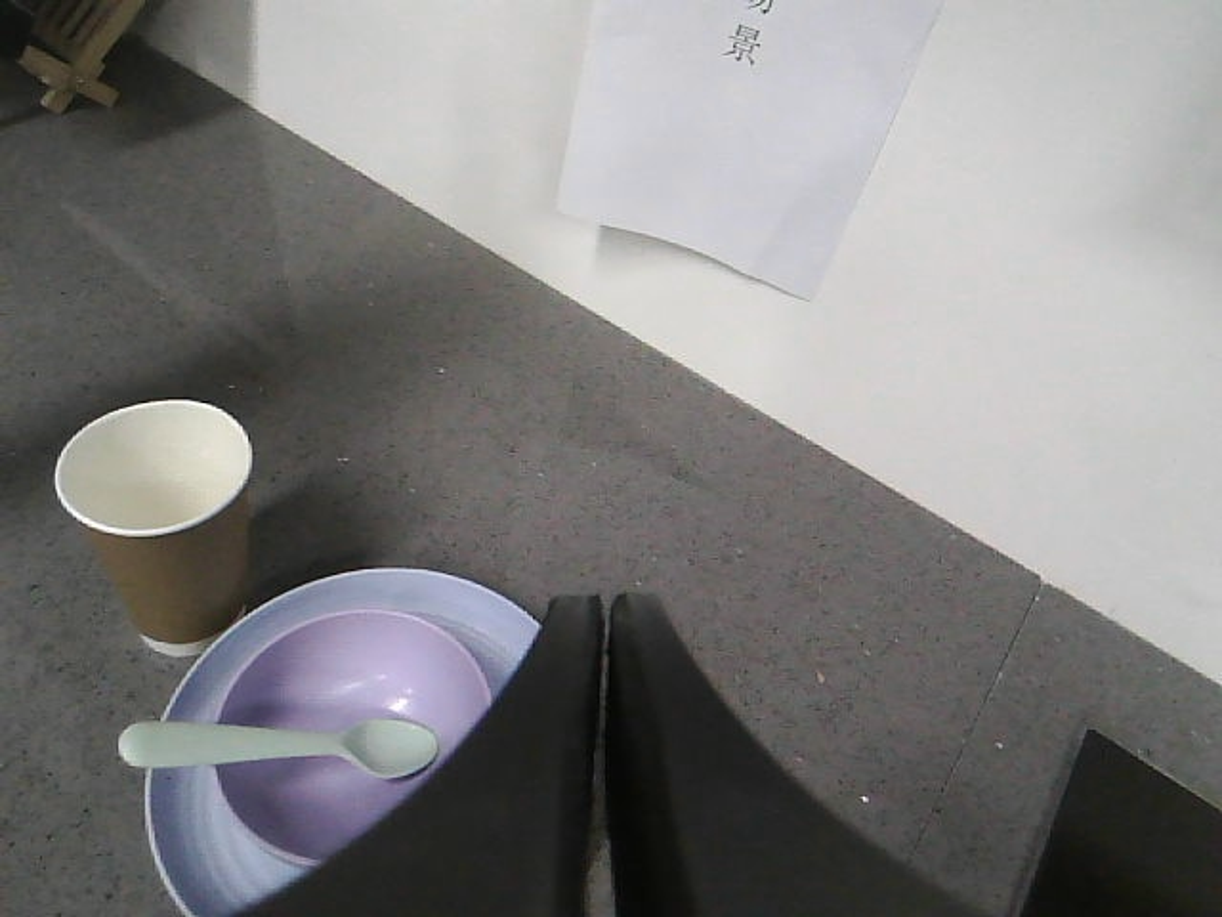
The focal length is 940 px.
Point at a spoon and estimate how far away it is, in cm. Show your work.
Position in the image: (384, 746)
Opposite edges: (119, 748), (438, 748)
Span in the image = 438 − 119 = 319 px
True span ≈ 15.9 cm
Depth = focal length × true span / span in the image = 940 × 15.9 / 319 = 46.9 cm
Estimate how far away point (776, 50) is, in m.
0.568
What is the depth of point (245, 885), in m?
0.442
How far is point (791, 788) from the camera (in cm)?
7.5
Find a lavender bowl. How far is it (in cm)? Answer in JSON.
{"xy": [350, 667], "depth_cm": 50.9}
